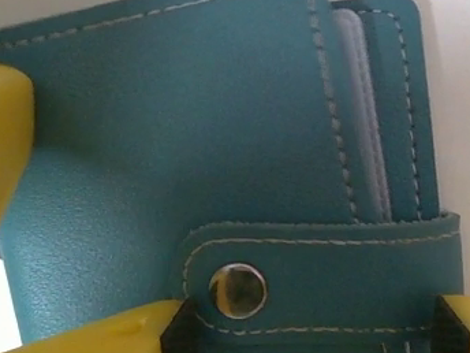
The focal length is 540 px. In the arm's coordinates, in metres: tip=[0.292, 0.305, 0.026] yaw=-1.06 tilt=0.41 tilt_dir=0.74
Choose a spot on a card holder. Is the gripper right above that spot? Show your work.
Card holder: pixel (179, 122)
Where the gripper would land: (313, 327)
Offset right in the image ≈ -0.022 m
Offset up in the image ≈ 0.036 m
Image right, in the arm's axes = (cos(yaw), sin(yaw)) = (cos(-1.06), sin(-1.06)) = (0.489, -0.872)
Image up, in the arm's axes = (-sin(yaw), cos(yaw)) = (0.872, 0.489)
Move = offset right * image right + offset up * image up = -0.022 * (0.489, -0.872) + 0.036 * (0.872, 0.489) = (0.021, 0.037) m
New position = tip + move = (0.292, 0.305) + (0.021, 0.037) = (0.313, 0.342) m
Distance to move = sqrt(0.021^2 + 0.037^2) = 0.043 m
Lined up (within 0.02 m)? 0.043 >= 0.02, so no
